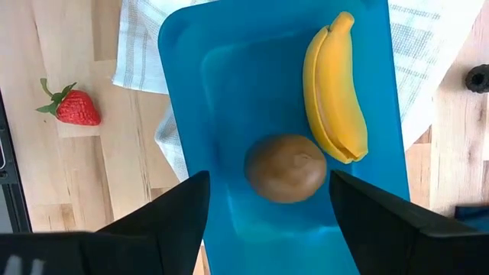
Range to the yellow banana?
~0.166 m.

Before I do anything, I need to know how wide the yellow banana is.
~0.035 m.

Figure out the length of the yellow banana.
~0.091 m.

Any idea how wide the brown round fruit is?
~0.052 m.

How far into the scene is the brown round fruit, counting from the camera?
~0.150 m.

